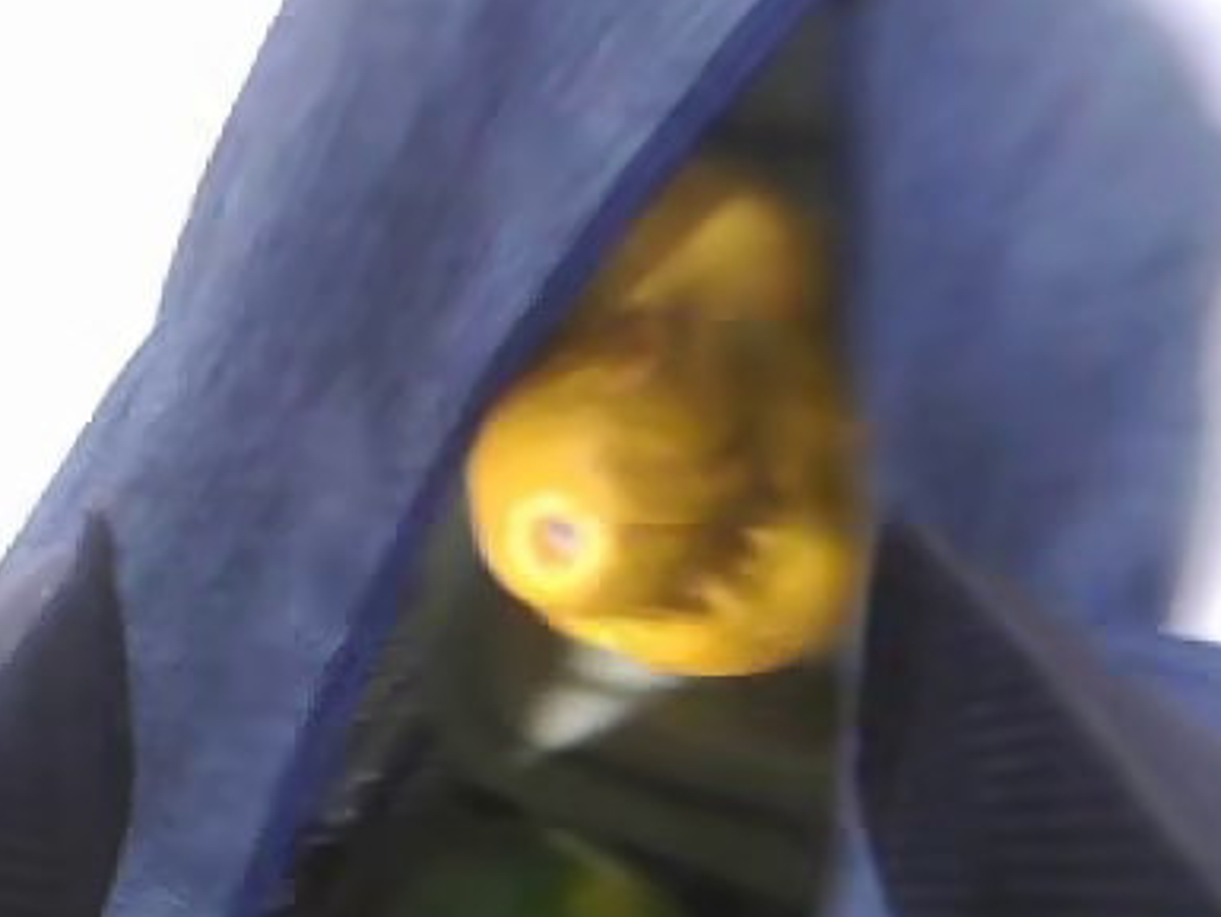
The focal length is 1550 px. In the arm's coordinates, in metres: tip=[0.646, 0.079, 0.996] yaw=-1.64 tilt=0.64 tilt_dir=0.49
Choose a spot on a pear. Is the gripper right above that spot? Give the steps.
Pear: at (673, 502)
Where the gripper would land: (677, 583)
Offset right in the image ≈ 0.000 m
Offset up in the image ≈ 0.009 m
Image right, in the arm's axes = (cos(yaw), sin(yaw)) = (cos(-1.64), sin(-1.64)) = (-0.069, -0.998)
Image up, in the arm's axes = (-sin(yaw), cos(yaw)) = (0.998, -0.069)
Move = offset right * image right + offset up * image up = 0.000 * (-0.069, -0.998) + 0.009 * (0.998, -0.069) = (0.009, -0.001) m
Goal = tip + move = (0.646, 0.079) + (0.009, -0.001) = (0.655, 0.078) m
Length of the move = sqrt(0.009^2 + (-0.001)^2) = 0.009 m
Lined up (within 0.02 m)? 0.009 < 0.02, so yes
